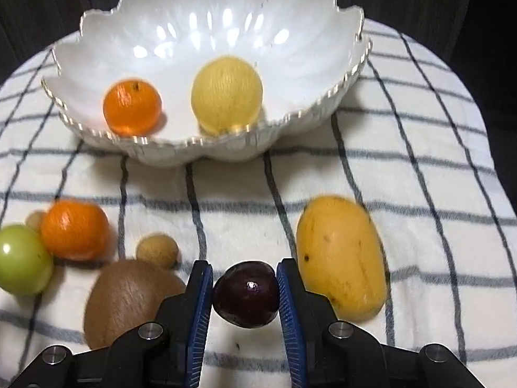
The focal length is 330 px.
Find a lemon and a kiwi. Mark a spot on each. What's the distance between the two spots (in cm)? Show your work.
Lemon: pixel (228, 87), depth ≈ 21.8 cm
Kiwi: pixel (126, 298), depth ≈ 14.1 cm
Difference across the image ≈ 13.0 cm
Depth difference = 21.8 - 14.1 = 7.7 cm
Straight-line distance = √(difference across the image² + depth difference²) = √(13.0² + 7.7²) = 15.1 cm
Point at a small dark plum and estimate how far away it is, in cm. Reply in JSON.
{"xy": [245, 295], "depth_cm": 11.2}
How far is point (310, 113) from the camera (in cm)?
19.4
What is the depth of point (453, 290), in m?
0.176
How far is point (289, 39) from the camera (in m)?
0.320
